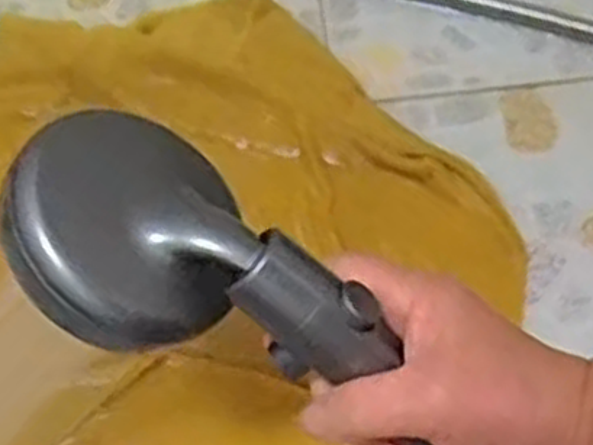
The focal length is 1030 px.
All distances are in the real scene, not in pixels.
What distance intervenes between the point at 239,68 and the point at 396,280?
329 millimetres

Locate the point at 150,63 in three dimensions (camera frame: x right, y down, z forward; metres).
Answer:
(-0.093, -0.101, 0.666)

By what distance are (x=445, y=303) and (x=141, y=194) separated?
4.50 inches

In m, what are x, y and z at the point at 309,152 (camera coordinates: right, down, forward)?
(0.008, -0.043, 0.642)

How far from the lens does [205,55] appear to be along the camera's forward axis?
0.674 meters

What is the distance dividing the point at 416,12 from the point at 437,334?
0.382 m

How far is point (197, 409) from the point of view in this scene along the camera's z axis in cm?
57.8

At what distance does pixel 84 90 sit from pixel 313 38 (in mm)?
152

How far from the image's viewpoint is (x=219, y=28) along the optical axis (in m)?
0.684

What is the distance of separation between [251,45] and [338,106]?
74 mm

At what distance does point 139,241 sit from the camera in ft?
1.157

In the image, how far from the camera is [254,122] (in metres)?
0.656

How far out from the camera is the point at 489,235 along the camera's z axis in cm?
61.7

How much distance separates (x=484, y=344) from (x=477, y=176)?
0.284 m

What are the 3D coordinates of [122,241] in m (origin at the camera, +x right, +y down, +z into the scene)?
(-0.059, 0.007, 0.350)

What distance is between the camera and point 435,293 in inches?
14.32

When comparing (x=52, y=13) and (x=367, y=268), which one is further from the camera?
(x=52, y=13)

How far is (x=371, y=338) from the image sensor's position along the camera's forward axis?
0.368 m

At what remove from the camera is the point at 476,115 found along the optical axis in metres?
0.653
